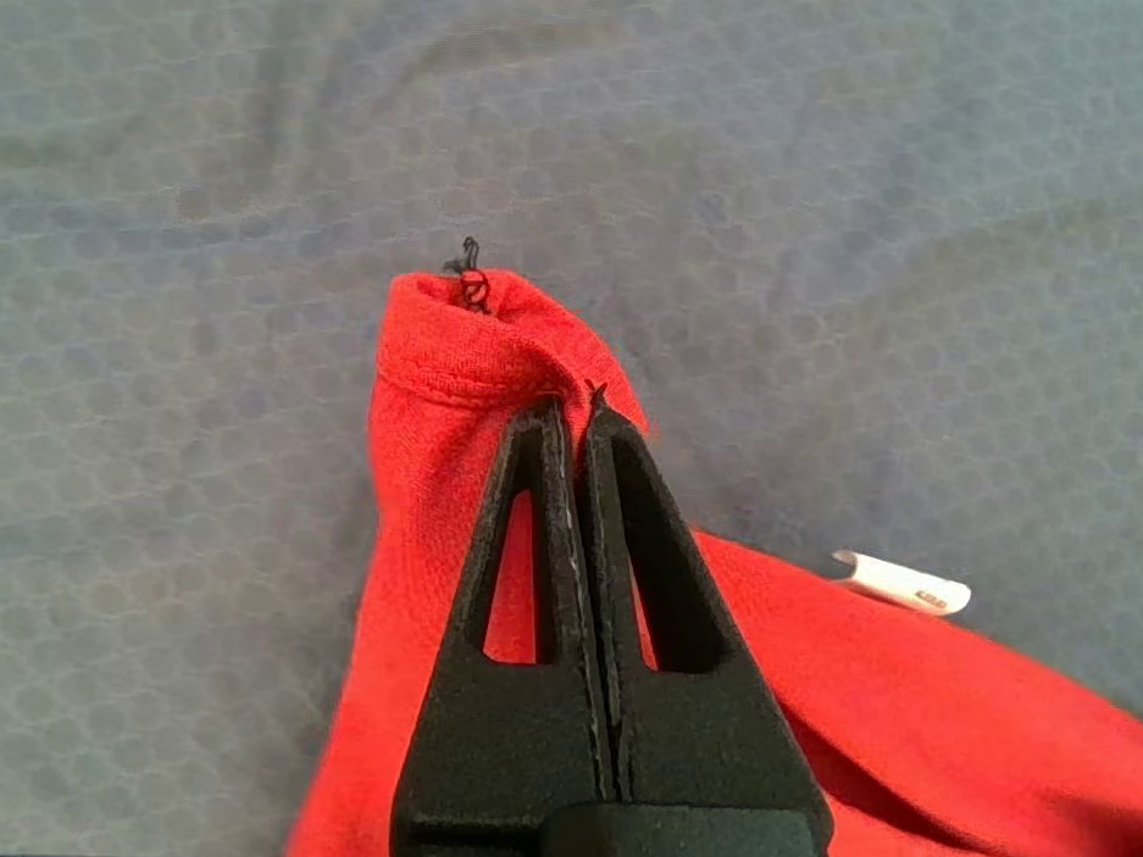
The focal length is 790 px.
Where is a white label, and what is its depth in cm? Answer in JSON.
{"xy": [900, 583], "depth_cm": 17.1}
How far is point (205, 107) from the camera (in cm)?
16.4
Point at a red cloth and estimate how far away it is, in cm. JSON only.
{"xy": [475, 354], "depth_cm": 13.0}
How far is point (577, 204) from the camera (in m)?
0.17
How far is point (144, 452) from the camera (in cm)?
16.1
